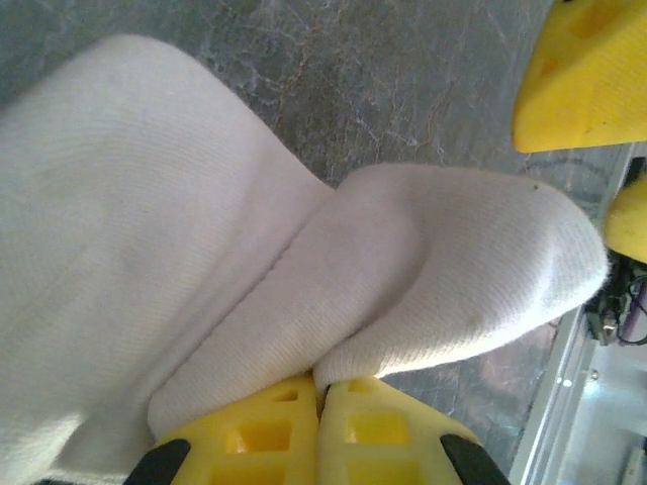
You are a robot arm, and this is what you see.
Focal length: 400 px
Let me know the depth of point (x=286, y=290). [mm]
The depth is 84 millimetres.
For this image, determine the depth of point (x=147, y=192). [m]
It's 0.070 metres away.
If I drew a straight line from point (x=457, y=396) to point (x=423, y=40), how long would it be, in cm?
Looks like 16.0 centimetres.
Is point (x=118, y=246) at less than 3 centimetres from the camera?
no
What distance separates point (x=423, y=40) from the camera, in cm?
The camera is 14.6 centimetres from point (x=423, y=40).
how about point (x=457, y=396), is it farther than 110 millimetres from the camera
yes
